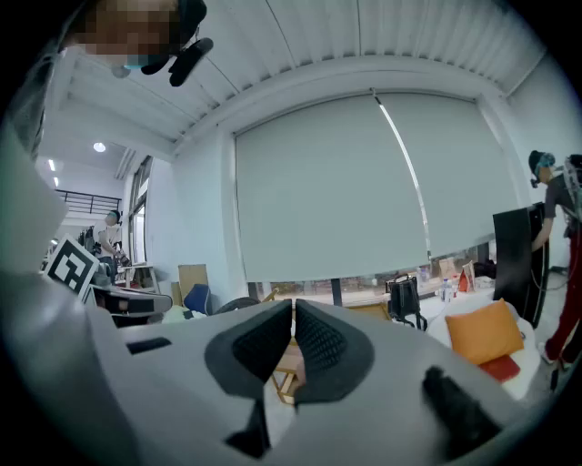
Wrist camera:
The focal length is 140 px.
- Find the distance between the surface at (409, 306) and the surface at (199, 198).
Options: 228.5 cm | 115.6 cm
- 228.5 cm
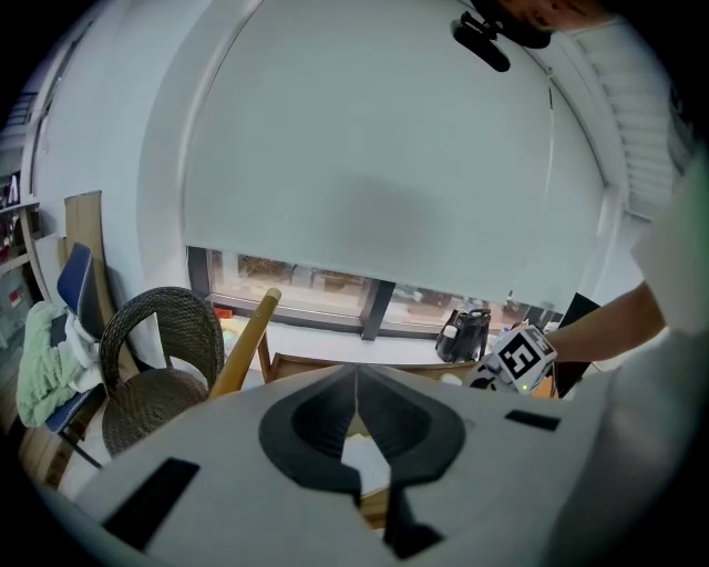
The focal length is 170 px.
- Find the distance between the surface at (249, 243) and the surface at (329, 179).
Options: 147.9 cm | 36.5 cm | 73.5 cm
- 36.5 cm
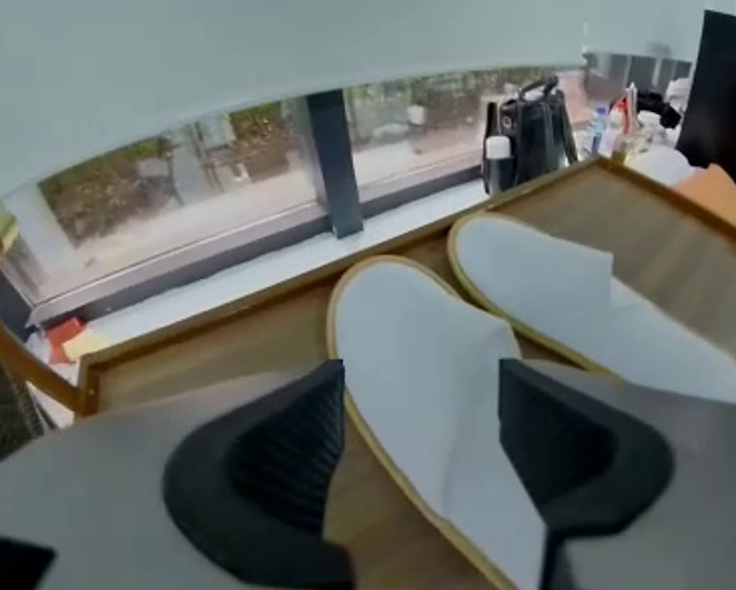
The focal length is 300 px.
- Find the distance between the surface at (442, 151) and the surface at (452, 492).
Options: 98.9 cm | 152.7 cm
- 98.9 cm
